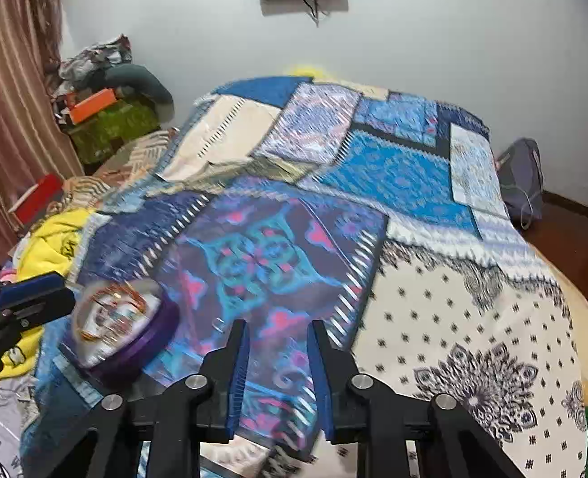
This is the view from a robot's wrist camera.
Measured from the camera, the surface at 124,161 is 38.3in away.
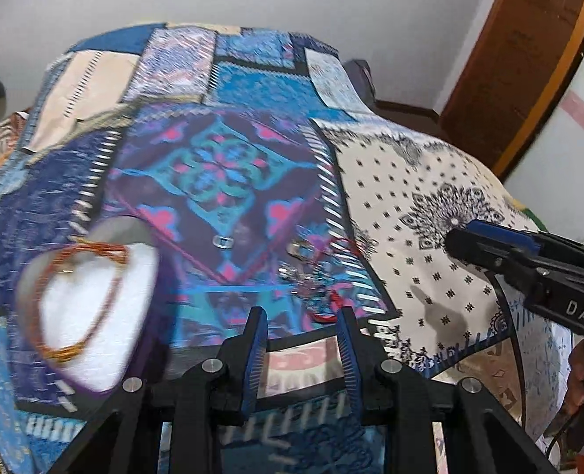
Measured from the camera, the surface at 508,129 is 48.4in away.
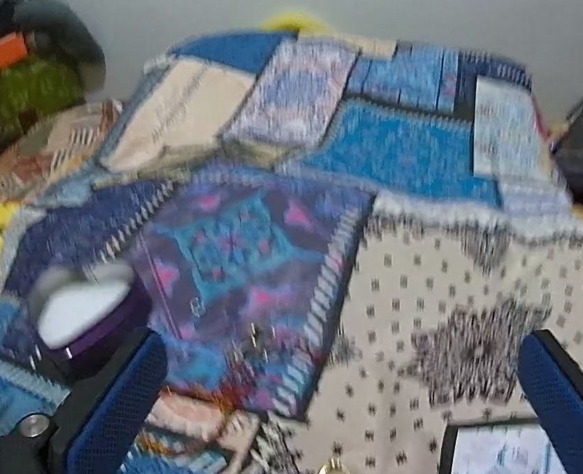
Measured from the camera, the surface at 136,51 is 64.6in away.
